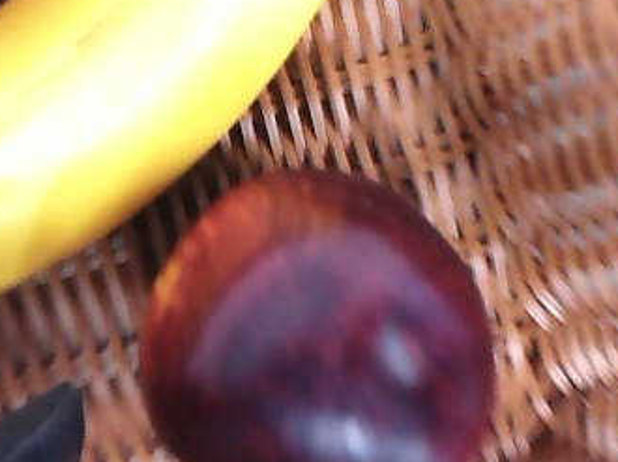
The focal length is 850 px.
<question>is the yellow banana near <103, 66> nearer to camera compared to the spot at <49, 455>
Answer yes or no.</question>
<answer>no</answer>
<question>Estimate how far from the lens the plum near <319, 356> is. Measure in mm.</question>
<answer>about 123 mm</answer>
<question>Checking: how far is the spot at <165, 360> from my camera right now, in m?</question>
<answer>about 0.13 m</answer>
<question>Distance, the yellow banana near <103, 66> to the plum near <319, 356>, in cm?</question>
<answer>about 6 cm</answer>
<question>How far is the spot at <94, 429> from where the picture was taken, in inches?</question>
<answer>about 7 in</answer>
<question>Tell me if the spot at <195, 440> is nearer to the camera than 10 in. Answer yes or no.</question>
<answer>yes</answer>
